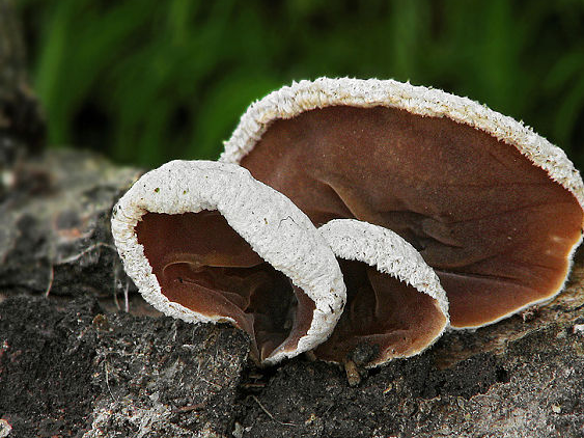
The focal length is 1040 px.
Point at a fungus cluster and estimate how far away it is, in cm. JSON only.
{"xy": [320, 207], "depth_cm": 18.5}
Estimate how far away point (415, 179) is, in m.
0.176
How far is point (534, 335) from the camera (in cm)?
17.8
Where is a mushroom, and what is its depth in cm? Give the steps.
Pixel: (425, 184)
Endpoints: (251, 106), (572, 249)
Size in pixels = √((572 - 251)² + (249 - 106)²) = 351 px
Physical size ≈ 6.0 cm
Distance from the camera = focal length × physical size / size in pixels = 1040 × 6.0 / 351 = 17.8 cm
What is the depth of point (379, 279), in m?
0.171
